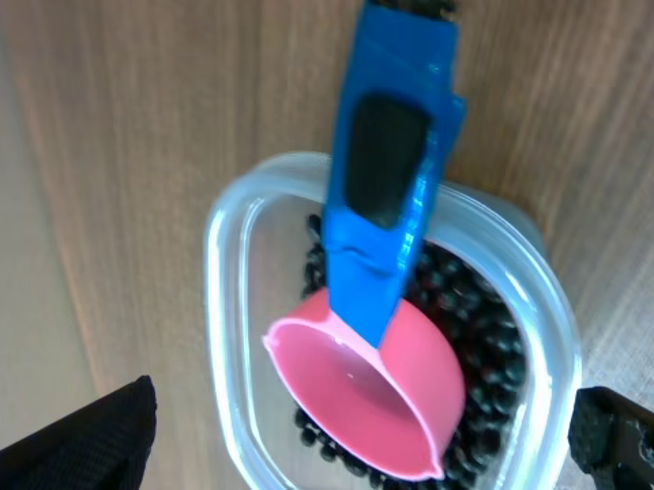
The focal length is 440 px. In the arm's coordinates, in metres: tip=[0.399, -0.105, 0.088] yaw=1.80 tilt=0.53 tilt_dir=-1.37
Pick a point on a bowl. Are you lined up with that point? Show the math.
Bowl: pixel (258, 242)
Spot straight below the gripper: (469, 285)
Offset right in the image ≈ -0.067 m
Offset up in the image ≈ 0.009 m
Image right, in the arm's axes = (cos(yaw), sin(yaw)) = (cos(1.80), sin(1.80)) = (-0.227, 0.974)
Image up, in the arm's axes = (-sin(yaw), cos(yaw)) = (-0.974, -0.227)
Move = offset right × image right + offset up × image up = -0.067 × (-0.227, 0.974) + 0.009 × (-0.974, -0.227) = (0.006, -0.067) m
Target = tip + move = (0.399, -0.105) + (0.006, -0.067) = (0.405, -0.172) m
Length of the move = √(0.006² + (-0.067)²) = 0.067 m
Lined up (within 0.02 m)? 0.067 ≥ 0.02, so no
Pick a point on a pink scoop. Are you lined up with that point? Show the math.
Pink scoop: pixel (382, 395)
Spot straight below the gripper: (469, 285)
Offset right in the image ≈ -0.027 m
Offset up in the image ≈ -0.053 m
Image right, in the arm's axes = (cos(yaw), sin(yaw)) = (cos(1.80), sin(1.80)) = (-0.227, 0.974)
Image up, in the arm's axes = (-sin(yaw), cos(yaw)) = (-0.974, -0.227)
Move = offset right × image right + offset up × image up = -0.027 × (-0.227, 0.974) + (-0.053) × (-0.974, -0.227) = (0.058, -0.014) m
Target = tip + move = (0.399, -0.105) + (0.058, -0.014) = (0.457, -0.119) m
Length of the move = √(0.058² + (-0.014)²) = 0.060 m
Lined up (within 0.02 m)? 0.060 ≥ 0.02, so no
